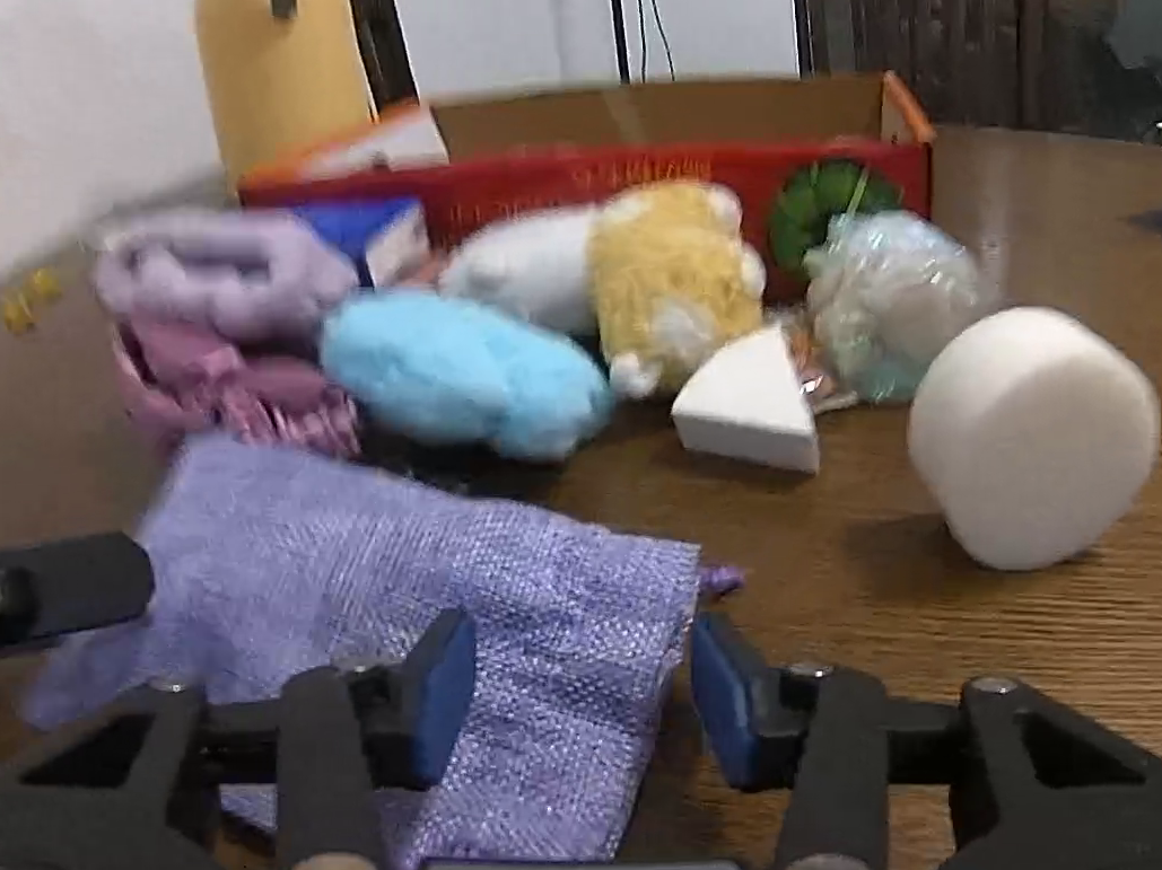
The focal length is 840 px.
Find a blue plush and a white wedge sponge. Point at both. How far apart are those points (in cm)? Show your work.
Blue plush: at (460, 375), depth ~ 22.7 cm
White wedge sponge: at (753, 402), depth ~ 23.2 cm
Offset across the image ~ 8.1 cm
Depth offset = 23.2 - 22.7 = 0.5 cm
Distance = sqrt(offset across the image**2 + depth offset**2) = sqrt(8.1**2 + 0.5**2) = 8.1 cm
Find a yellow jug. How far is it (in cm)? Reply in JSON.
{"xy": [273, 14], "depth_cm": 55.9}
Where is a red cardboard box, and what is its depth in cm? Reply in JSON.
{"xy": [674, 160], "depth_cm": 32.1}
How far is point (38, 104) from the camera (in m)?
0.671
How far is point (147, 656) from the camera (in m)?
0.154
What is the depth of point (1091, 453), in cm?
16.6
